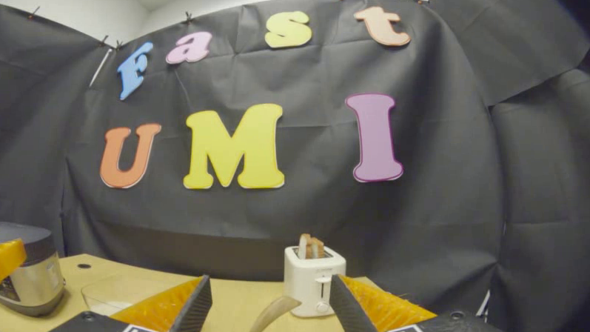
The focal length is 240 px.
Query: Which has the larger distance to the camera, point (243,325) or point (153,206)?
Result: Point (153,206).
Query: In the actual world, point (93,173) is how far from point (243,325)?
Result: About 959 mm.
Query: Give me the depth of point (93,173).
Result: About 807 mm.
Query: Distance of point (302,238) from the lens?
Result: About 614 mm.
